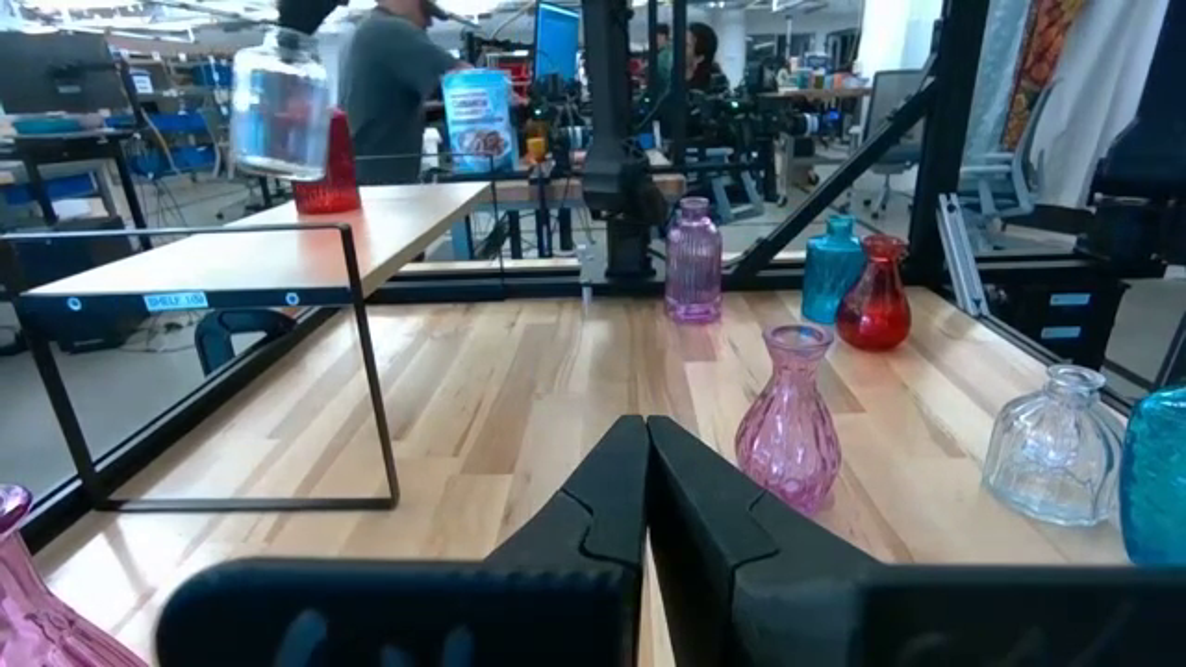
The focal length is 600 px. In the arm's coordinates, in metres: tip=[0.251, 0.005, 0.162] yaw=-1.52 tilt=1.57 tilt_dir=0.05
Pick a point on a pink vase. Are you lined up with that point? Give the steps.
Pink vase: pixel (788, 445)
Going straight down, the gripper lands: below the picture
Gap right in the picture: about 0.091 m
Gap up in the picture: about 0.202 m
Picture right, in the arm's axes = (cos(yaw), sin(yaw)) = (cos(-1.52), sin(-1.52)) = (0.051, -0.999)
Picture up, in the arm's axes = (-sin(yaw), cos(yaw)) = (0.999, 0.051)
Move = gap right * picture right + gap up * picture up = 0.091 * (0.051, -0.999) + 0.202 * (0.999, 0.051) = (0.206, -0.081) m
Goal = tip + move = (0.251, 0.005) + (0.206, -0.081) = (0.457, -0.076) m
Distance to move = sqrt(0.206^2 + (-0.081)^2) = 0.221 m
Lined up (within 0.02 m)? 0.221 >= 0.02, so no
